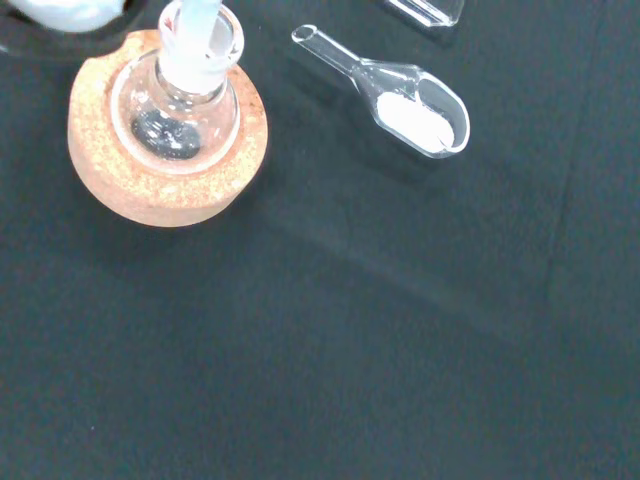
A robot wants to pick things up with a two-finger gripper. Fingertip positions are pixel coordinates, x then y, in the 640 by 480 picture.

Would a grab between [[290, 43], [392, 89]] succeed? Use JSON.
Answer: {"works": false, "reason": "finger_hits_object"}

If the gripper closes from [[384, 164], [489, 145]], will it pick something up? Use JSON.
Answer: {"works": true}

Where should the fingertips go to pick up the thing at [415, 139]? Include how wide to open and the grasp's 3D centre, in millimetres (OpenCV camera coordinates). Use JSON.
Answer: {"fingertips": [[393, 53], [457, 180]], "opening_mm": 78, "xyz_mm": [56, -68, 334]}

